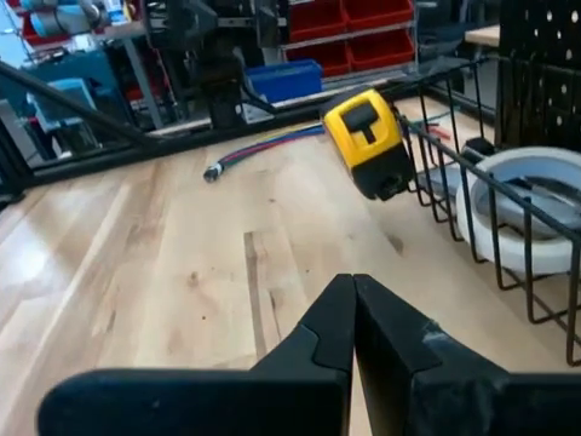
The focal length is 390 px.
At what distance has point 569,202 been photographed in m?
0.251

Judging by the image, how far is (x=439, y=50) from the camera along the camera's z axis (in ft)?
9.457

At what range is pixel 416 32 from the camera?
9.740 ft

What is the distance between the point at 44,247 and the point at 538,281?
508mm

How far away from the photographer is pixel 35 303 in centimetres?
37.4

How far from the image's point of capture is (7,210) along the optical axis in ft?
1.993

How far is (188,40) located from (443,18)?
3288 mm

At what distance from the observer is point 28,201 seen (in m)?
0.620

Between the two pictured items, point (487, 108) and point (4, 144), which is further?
point (4, 144)

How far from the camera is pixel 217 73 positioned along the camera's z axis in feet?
2.073

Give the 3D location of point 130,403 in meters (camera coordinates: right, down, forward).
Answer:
(-0.014, 0.016, 0.034)

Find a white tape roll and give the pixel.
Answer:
(545, 207)

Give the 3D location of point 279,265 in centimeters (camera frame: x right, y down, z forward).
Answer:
(-1.0, 4.3, 34.6)

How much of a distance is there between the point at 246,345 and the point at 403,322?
0.713ft

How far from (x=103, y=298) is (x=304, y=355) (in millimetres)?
346

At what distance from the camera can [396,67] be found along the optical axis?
2915 mm

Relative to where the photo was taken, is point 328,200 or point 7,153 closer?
point 328,200

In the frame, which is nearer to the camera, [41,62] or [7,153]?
[7,153]
